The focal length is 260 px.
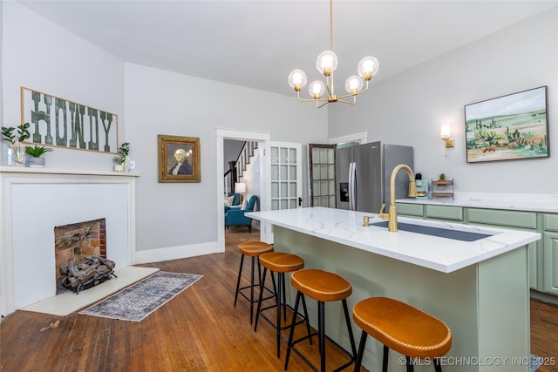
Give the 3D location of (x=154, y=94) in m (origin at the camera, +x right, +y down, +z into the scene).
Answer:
(-1.95, -1.44, 4.02)

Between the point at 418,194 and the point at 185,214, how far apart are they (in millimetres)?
3650

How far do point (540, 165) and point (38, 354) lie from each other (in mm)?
4897

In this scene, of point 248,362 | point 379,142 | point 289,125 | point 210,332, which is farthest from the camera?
point 289,125

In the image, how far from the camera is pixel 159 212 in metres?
4.05

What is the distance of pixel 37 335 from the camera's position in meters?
2.08

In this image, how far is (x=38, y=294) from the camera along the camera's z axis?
2600 millimetres

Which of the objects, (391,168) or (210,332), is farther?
(391,168)

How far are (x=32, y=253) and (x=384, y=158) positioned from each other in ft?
14.0

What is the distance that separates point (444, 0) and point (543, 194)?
2278 mm

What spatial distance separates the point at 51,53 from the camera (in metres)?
2.88

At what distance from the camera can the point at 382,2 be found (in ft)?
8.22

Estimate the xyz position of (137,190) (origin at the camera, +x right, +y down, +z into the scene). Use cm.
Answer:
(-214, 7, 387)

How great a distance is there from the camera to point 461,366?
119 cm

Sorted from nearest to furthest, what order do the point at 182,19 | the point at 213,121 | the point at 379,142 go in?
the point at 182,19, the point at 379,142, the point at 213,121

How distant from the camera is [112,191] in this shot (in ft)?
11.4

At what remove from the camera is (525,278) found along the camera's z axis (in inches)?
54.6

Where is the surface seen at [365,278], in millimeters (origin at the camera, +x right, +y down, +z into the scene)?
(567, 604, 1674)

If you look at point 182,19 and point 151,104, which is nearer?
point 182,19

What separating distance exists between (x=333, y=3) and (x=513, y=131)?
250 cm

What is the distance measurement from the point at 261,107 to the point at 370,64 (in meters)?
3.13

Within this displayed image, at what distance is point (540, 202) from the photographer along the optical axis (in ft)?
9.02

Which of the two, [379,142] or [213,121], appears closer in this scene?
[379,142]
